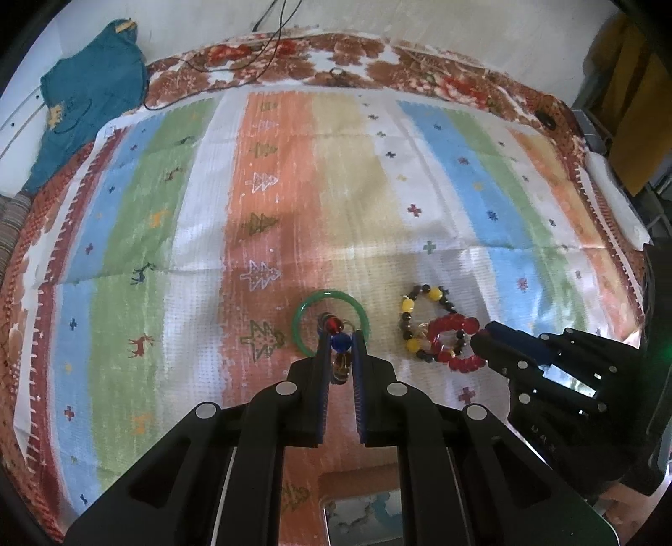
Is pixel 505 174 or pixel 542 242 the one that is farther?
pixel 505 174

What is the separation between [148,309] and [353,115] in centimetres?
44.0

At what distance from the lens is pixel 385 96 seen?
18.49 inches

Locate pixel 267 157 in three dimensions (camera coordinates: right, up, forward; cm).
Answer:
(-10.4, 17.0, 32.9)

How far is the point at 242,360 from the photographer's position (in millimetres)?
216

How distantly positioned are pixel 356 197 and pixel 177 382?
0.955ft

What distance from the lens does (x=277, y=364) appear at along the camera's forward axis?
0.726ft

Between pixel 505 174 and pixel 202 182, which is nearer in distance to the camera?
pixel 202 182

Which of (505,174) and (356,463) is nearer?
(356,463)

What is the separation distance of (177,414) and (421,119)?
0.612 metres

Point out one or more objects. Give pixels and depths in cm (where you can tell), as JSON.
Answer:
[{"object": "striped cloth", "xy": [210, 210], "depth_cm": 28.0}, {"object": "multicoloured bead bracelet", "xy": [338, 341]}, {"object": "black cable", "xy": [279, 33]}, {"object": "green bangle", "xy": [297, 323]}, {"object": "teal garment", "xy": [93, 97]}, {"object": "shiny box", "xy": [361, 517]}]

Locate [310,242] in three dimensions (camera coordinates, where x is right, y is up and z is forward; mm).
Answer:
(-33, 37, 279)

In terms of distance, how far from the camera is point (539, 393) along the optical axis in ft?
0.320

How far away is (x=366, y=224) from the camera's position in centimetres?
29.6

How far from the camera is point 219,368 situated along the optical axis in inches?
8.20

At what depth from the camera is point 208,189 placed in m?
0.293

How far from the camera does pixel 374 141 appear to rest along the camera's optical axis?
374 millimetres

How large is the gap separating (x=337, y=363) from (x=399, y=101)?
1.859 feet
